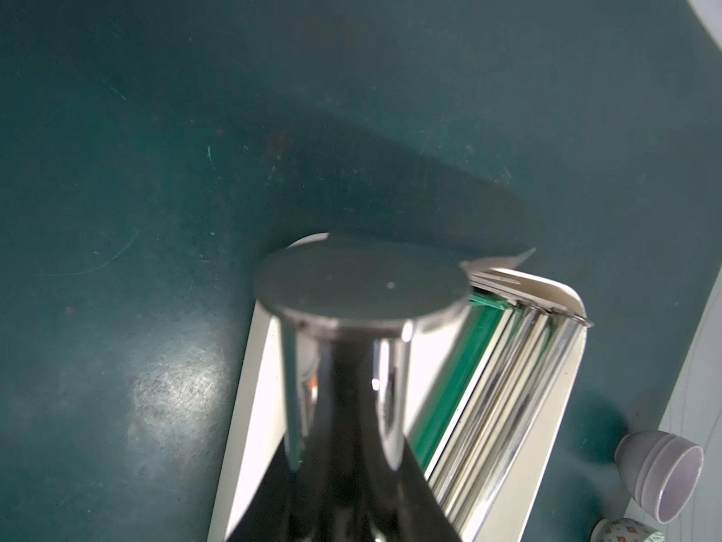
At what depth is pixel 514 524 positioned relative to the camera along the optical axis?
270mm

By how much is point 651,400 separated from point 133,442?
684 mm

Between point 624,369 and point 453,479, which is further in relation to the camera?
point 624,369

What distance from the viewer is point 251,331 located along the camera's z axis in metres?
0.21

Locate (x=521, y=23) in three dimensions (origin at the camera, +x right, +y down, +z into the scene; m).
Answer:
(0.130, -0.189, 0.251)

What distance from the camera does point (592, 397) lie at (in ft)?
1.40

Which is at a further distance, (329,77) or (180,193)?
(329,77)

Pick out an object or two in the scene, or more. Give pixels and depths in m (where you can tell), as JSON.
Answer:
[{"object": "patterned cup", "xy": [620, 531]}, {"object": "lilac cup", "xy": [659, 478], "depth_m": 0.433}]

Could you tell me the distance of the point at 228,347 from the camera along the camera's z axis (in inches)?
8.06

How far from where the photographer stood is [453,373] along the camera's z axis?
28.0cm

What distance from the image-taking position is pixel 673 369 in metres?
0.52

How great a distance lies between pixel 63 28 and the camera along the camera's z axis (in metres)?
0.14

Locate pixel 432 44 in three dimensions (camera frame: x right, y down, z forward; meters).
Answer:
(0.051, -0.155, 0.221)

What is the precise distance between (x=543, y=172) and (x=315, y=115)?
0.23m

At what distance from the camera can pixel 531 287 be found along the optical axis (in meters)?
0.22

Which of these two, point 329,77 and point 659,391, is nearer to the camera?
point 329,77

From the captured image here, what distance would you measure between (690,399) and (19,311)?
857 mm

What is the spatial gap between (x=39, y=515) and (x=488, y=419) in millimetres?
310
